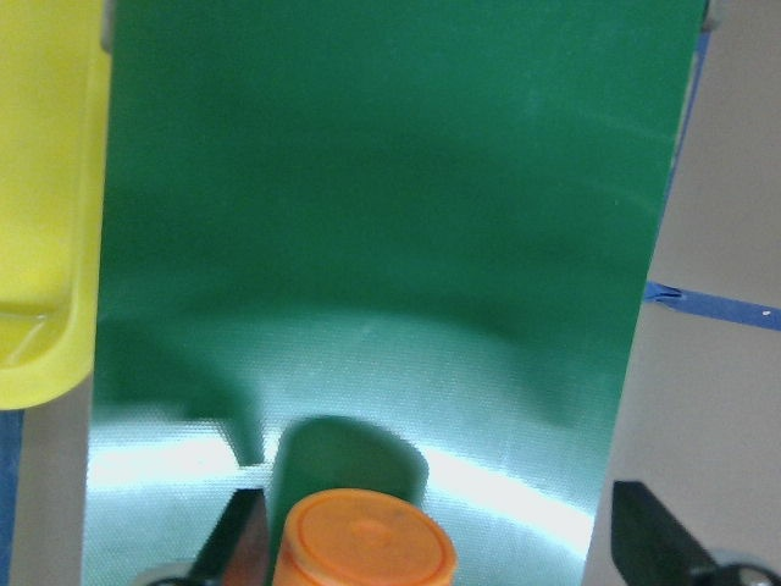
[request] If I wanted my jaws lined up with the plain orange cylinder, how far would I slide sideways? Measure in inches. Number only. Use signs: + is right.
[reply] -0.9
